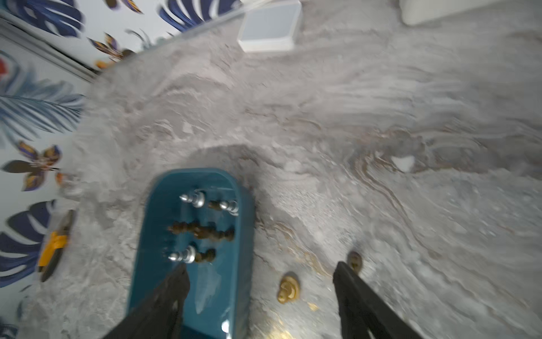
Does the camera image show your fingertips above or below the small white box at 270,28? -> below
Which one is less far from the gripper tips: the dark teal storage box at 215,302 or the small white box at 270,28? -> dark teal storage box
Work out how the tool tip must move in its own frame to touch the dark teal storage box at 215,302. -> 0.068 m to the left; 0.194 m down; 0.096 m forward
